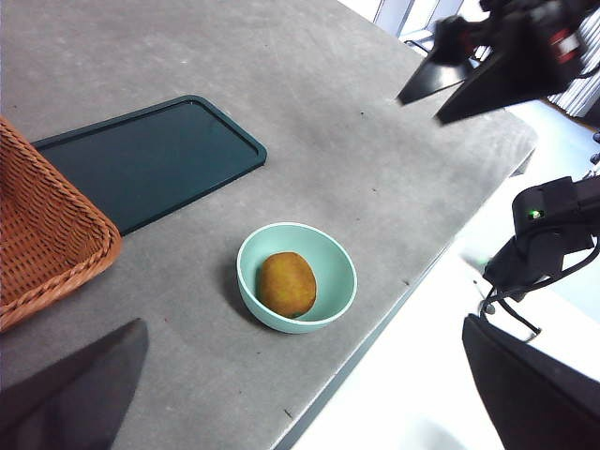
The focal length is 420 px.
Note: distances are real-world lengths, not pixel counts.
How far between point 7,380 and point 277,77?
1.982ft

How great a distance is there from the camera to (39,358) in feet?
1.14

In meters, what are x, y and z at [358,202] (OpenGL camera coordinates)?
(0.072, 0.032, -0.595)

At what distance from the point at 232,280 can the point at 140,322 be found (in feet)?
1.10

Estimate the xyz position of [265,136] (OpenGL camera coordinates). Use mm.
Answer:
(-62, 133, -635)

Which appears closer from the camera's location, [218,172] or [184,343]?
[184,343]

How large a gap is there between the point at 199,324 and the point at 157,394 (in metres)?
0.07

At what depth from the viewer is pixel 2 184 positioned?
424 millimetres

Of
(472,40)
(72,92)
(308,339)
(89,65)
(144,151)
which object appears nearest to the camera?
(472,40)

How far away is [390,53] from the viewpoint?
970mm

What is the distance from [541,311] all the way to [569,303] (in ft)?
0.20

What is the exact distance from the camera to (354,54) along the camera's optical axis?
91.5 centimetres

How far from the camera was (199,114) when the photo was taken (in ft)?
2.02

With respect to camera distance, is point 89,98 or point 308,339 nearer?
point 308,339

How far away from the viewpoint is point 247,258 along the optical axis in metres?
0.43

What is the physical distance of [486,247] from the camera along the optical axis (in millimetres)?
604

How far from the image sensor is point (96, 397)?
0.10 metres

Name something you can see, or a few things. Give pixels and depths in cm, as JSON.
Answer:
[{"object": "bowl", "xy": [333, 267], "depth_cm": 45.2}, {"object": "flat dark green tray", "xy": [150, 159], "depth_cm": 52.9}, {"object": "golden oval fruit", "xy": [287, 284], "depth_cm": 41.0}, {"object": "desk", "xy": [375, 141], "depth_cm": 71.4}]
